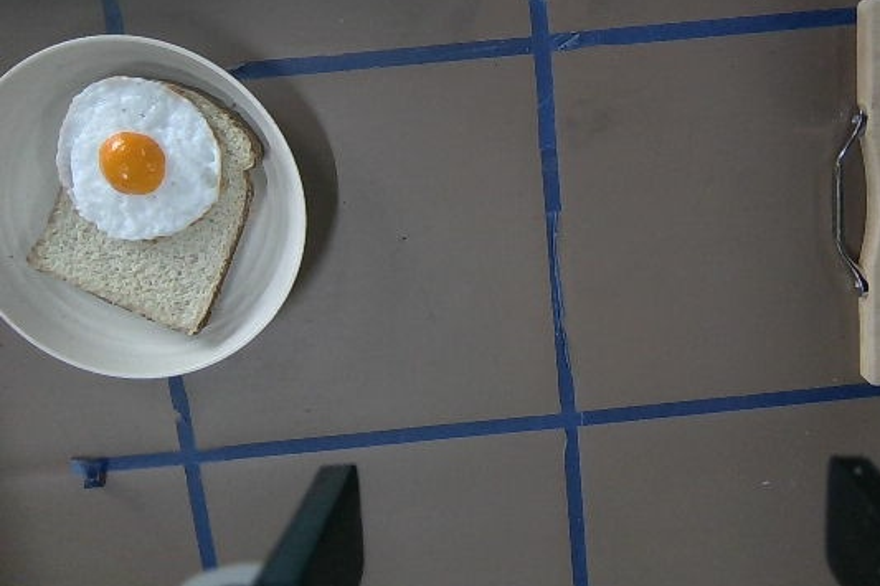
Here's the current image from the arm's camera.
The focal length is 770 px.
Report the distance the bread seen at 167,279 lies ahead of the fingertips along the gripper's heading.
About 28.9 centimetres.

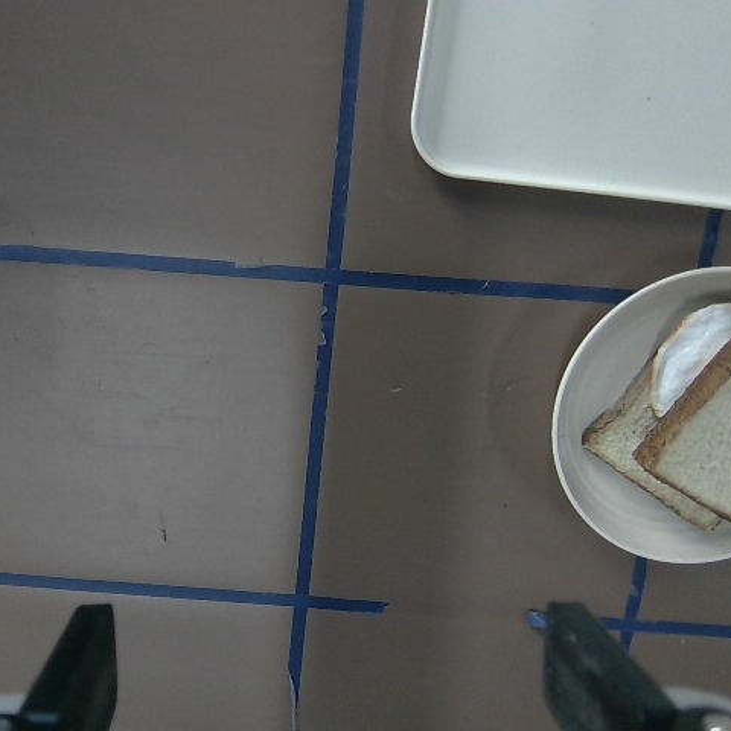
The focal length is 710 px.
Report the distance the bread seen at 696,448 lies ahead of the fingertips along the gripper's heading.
About 27.6 centimetres.

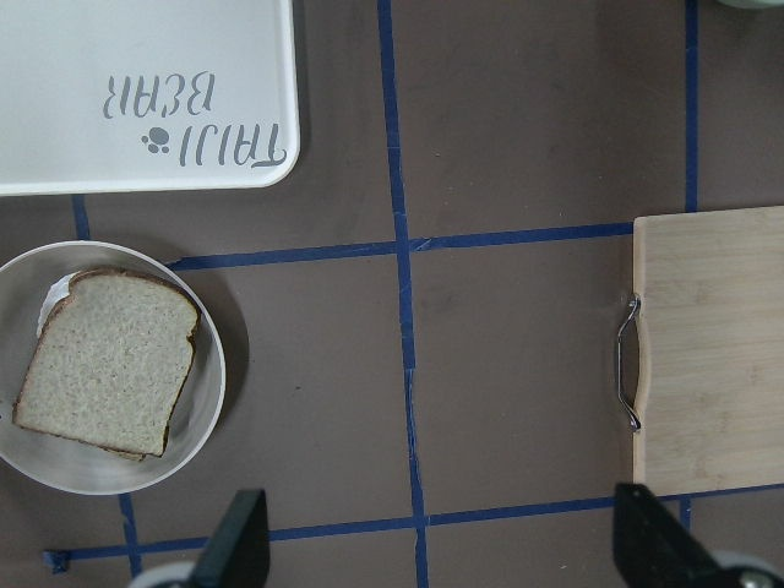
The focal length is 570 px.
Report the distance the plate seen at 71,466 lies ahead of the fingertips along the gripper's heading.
About 28.0 centimetres.

